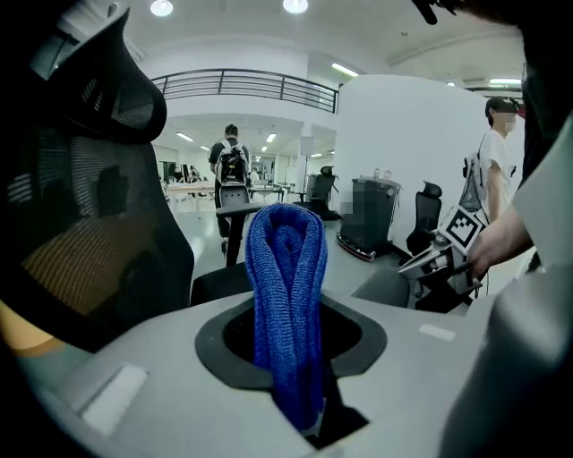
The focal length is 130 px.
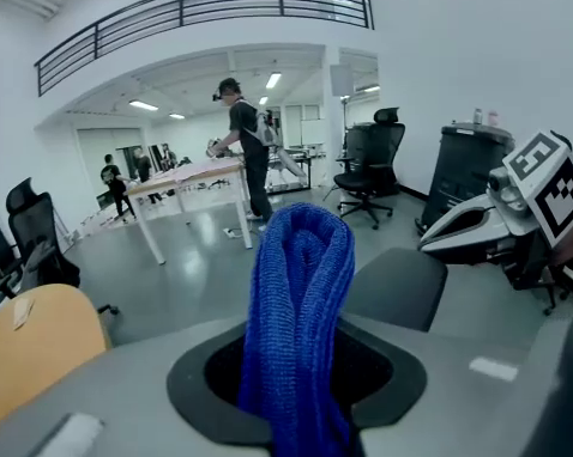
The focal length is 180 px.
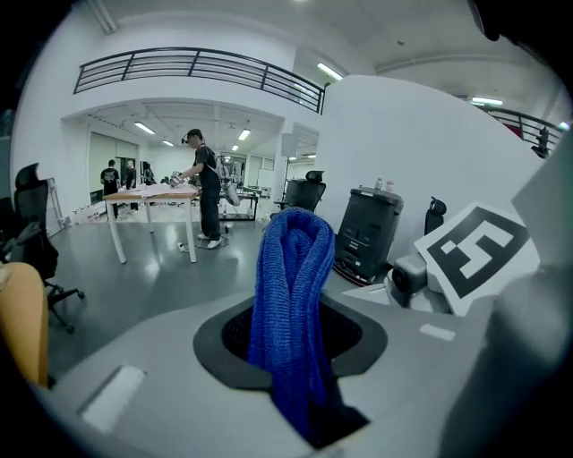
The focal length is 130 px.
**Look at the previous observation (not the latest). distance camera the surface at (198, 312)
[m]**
1.09 m

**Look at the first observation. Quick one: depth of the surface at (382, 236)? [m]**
1.60 m

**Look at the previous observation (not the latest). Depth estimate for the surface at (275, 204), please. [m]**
2.61 m

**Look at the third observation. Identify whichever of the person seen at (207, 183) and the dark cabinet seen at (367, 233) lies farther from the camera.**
the person

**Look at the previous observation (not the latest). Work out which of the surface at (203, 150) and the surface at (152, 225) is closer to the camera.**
the surface at (152, 225)

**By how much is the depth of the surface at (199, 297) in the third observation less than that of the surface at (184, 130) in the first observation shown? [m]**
2.20 m

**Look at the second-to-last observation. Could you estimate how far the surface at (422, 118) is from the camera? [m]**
1.82 m

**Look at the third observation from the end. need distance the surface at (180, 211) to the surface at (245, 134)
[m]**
3.38 m

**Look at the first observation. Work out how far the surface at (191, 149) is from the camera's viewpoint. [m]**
5.09 m

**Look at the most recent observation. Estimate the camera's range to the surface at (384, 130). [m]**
1.62 m

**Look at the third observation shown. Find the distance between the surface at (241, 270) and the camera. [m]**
1.40 m

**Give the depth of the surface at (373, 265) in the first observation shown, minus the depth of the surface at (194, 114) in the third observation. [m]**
-0.71 m

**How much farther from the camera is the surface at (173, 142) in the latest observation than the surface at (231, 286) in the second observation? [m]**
2.75 m

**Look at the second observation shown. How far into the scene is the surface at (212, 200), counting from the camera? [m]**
3.35 m

